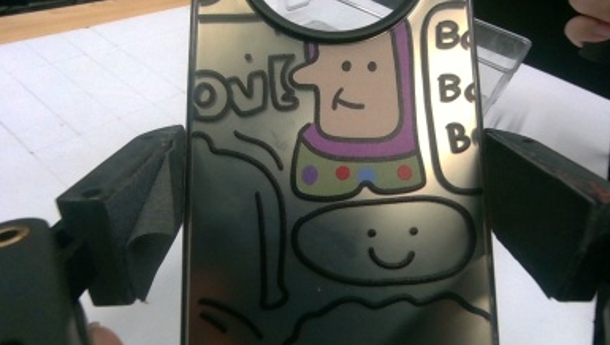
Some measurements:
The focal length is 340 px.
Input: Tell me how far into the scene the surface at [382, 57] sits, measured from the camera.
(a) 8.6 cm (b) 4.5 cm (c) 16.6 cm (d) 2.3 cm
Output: (a)
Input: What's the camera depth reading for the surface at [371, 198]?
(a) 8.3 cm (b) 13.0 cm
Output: (a)
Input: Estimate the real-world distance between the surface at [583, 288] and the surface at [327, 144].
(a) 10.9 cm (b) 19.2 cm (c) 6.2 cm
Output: (c)
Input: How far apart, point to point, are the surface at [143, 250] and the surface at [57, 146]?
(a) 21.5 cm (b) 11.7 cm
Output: (a)
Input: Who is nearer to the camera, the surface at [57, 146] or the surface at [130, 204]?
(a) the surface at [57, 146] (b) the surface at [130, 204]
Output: (b)
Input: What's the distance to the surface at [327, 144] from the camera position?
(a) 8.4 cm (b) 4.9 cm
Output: (a)
